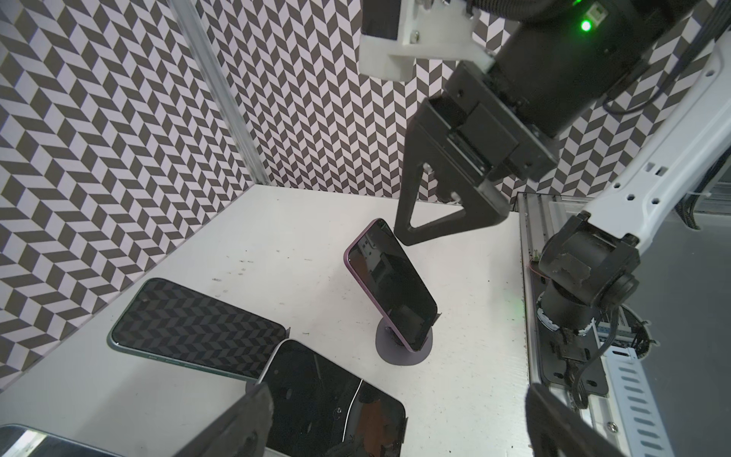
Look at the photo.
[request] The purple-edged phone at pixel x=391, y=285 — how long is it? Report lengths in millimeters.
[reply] roughly 152 mm
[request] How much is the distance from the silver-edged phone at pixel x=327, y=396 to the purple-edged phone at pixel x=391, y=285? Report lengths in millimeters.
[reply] roughly 121 mm
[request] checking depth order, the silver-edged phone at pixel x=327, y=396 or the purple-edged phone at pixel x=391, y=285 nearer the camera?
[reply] the silver-edged phone
